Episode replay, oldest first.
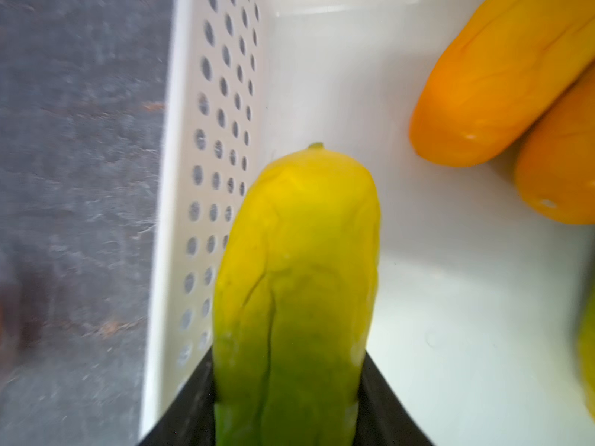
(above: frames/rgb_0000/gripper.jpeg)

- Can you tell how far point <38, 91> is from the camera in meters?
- around 0.206 m
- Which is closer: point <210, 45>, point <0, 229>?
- point <210, 45>
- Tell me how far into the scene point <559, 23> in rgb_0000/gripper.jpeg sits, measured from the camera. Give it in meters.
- around 0.101 m
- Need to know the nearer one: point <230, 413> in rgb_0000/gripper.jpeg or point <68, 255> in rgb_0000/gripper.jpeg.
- point <230, 413> in rgb_0000/gripper.jpeg
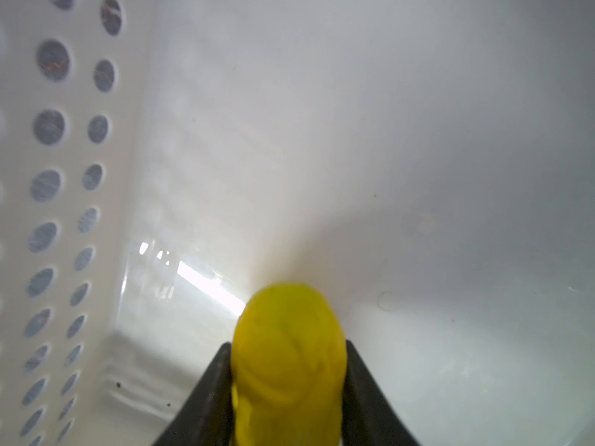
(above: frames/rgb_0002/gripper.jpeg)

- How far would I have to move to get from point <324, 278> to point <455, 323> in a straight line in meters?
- around 0.059 m
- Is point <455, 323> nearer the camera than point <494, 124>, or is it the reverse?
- point <494, 124>
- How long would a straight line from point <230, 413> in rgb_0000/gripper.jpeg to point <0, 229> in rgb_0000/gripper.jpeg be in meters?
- around 0.296 m
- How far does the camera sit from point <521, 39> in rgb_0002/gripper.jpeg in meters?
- around 0.082 m
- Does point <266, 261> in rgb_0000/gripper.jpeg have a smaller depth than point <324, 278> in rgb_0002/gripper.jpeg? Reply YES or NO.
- YES
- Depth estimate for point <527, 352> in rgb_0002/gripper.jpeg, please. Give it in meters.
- around 0.116 m
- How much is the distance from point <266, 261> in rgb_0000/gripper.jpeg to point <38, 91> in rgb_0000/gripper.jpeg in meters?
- around 0.289 m
